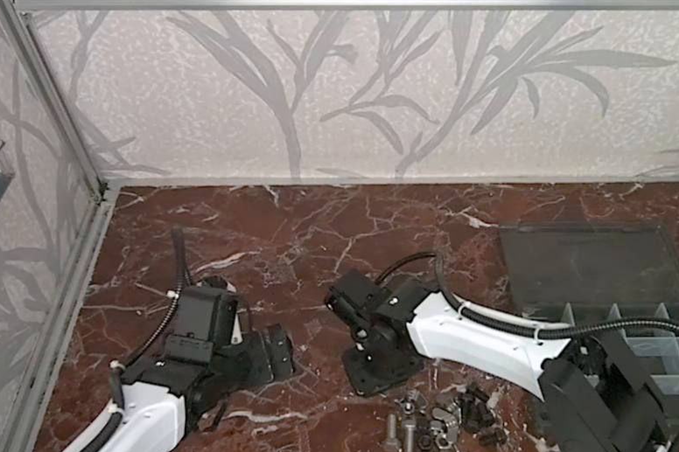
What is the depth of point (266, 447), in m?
0.911
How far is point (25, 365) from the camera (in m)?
1.045
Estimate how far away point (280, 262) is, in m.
1.122
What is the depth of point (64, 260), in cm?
117.9
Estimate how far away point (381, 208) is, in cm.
119.7
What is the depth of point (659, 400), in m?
0.592
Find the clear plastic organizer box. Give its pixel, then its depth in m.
(578, 275), 1.104 m
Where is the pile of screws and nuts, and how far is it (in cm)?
(437, 431), 91.2 cm
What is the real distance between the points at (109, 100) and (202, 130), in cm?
16.4
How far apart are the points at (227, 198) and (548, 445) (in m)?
0.710
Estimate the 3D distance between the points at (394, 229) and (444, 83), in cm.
27.2
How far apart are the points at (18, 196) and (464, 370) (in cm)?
76.3
